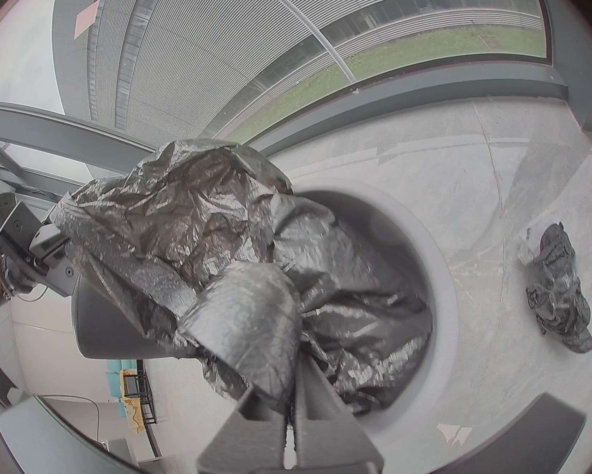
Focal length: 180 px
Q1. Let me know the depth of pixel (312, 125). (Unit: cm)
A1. Roughly 46.9 centimeters from the viewpoint.

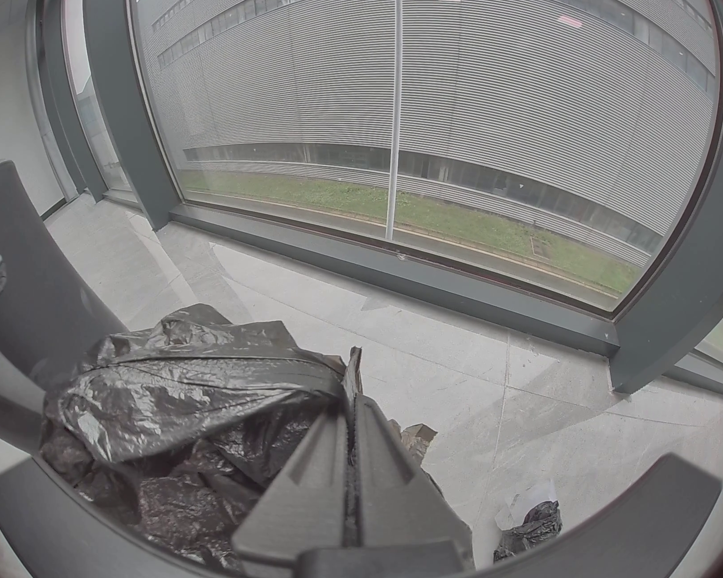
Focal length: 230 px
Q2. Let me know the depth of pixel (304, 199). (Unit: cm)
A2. Roughly 51.8 centimeters from the viewpoint.

